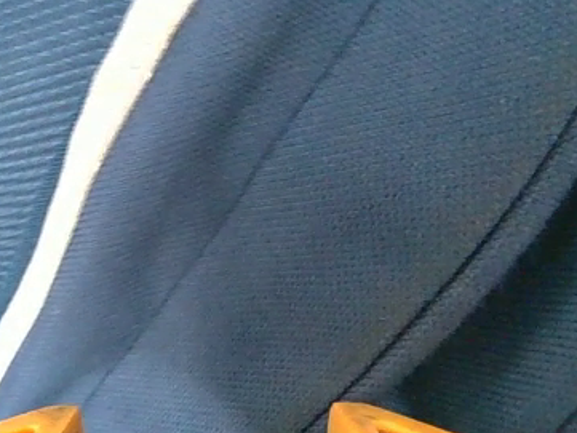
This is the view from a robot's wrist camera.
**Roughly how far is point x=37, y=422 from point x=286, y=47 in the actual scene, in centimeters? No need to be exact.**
6 centimeters

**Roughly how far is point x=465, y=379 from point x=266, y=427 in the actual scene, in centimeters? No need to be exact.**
3 centimeters

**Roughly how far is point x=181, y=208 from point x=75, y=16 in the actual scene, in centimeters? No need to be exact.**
4 centimeters

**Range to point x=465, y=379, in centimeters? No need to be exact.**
10 centimeters

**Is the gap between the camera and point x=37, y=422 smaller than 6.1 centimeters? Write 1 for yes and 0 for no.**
0

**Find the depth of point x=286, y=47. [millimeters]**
93 millimeters

